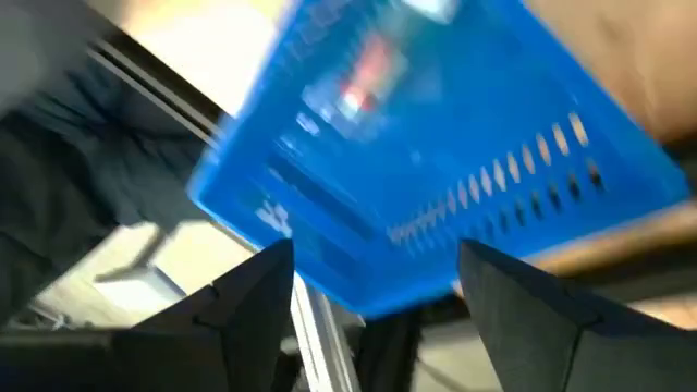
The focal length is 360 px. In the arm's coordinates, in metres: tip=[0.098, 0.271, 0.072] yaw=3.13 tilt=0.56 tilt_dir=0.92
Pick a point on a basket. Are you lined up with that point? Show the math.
Basket: at (437, 163)
Where the gripper would land: (432, 118)
Gap right in the picture: about 0.007 m
Gap up in the picture: about -0.025 m
Picture right, in the arm's axes = (cos(yaw), sin(yaw)) = (cos(3.13), sin(3.13)) = (-1.000, 0.012)
Picture up, in the arm's axes = (-sin(yaw), cos(yaw)) = (-0.012, -1.000)
Move = gap right * picture right + gap up * picture up = 0.007 * (-1.000, 0.012) + (-0.025) * (-0.012, -1.000) = (-0.007, 0.025) m
New position = tip + move = (0.098, 0.271) + (-0.007, 0.025) = (0.091, 0.296) m
Length of the move = sqrt((-0.007)^2 + 0.025^2) = 0.026 m
Lined up (within 0.02 m)? 0.026 >= 0.02, so no
